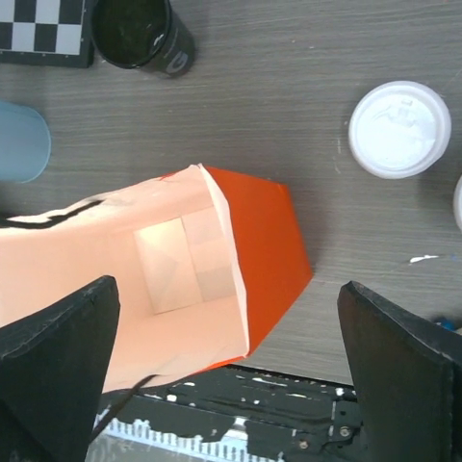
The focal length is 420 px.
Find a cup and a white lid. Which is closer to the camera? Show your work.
Cup: pixel (142, 38), depth ≈ 45.9 cm
White lid: pixel (400, 119), depth ≈ 39.9 cm
Comparison: 39.9 < 45.9
Answer: white lid
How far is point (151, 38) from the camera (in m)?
0.463
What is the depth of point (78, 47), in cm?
51.8
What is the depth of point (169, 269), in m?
0.517
